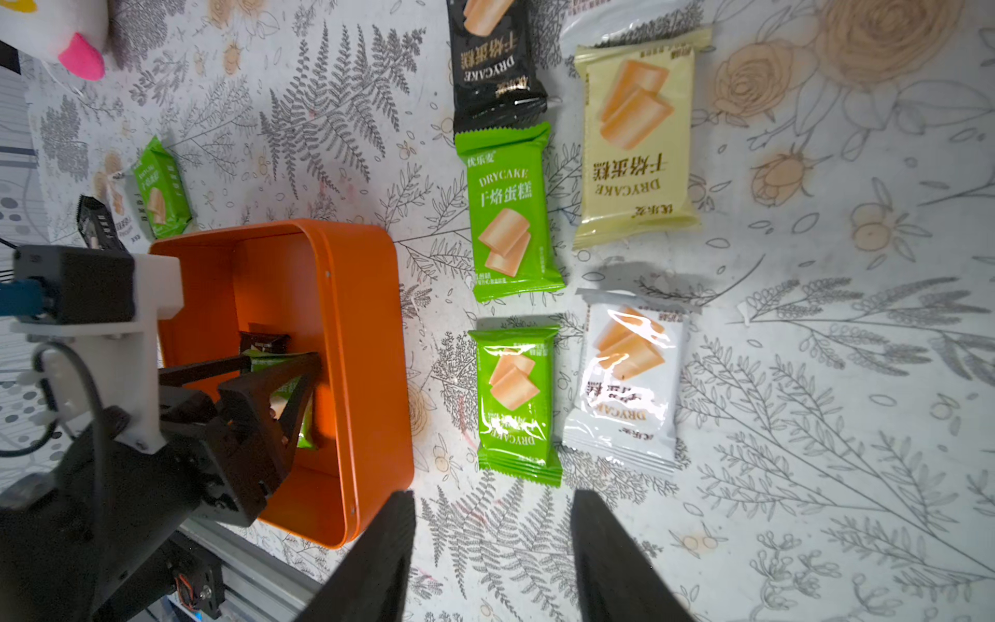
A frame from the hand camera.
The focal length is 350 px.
**gripper axis vs the white packet at (620, 420): inside 2 in? Answer yes or no.**
no

**Tell me the sideways distance I'd have to cover to line up with the green cookie packet at (157, 173). Report lengths in inches. Just the number. Count left as positive.**
12.1

**pointing at the black packet at (499, 94): required horizontal and vertical move
Report lengths in inches. Just the number. Positive means left and down.**
-0.1, -4.0

**Along the direction of approach, how far does the green cookie packet at (157, 173) lie ahead of the tips in inches? Just the number.**
10.6

**In gripper-forward terms, how far away is the white packet at (620, 420) from the tips in inches? Just the number.**
2.7

**The black packet at (499, 94): how far in front of the fingers, along the direction the hand points in inches? Just the number.**
5.3

